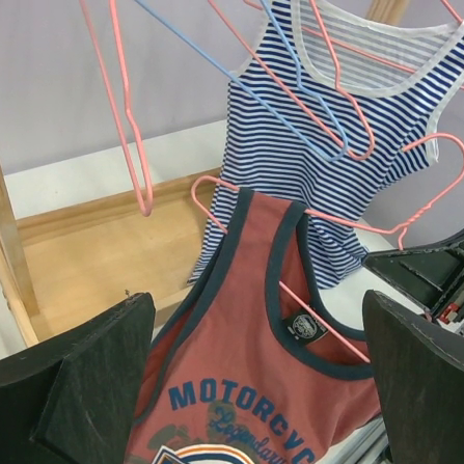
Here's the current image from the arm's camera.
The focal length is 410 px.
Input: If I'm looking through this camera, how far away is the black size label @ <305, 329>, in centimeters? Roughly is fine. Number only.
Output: 43
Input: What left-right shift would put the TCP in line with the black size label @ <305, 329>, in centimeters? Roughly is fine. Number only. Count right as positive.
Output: +5
